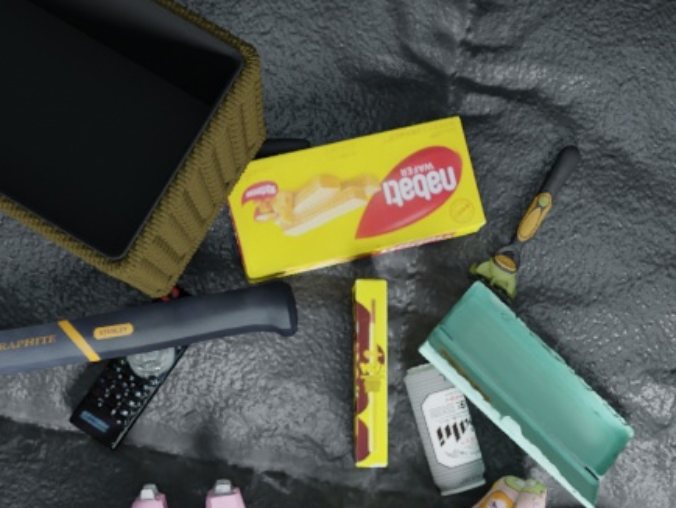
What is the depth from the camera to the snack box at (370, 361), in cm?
115.5
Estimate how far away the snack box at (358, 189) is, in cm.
116.4
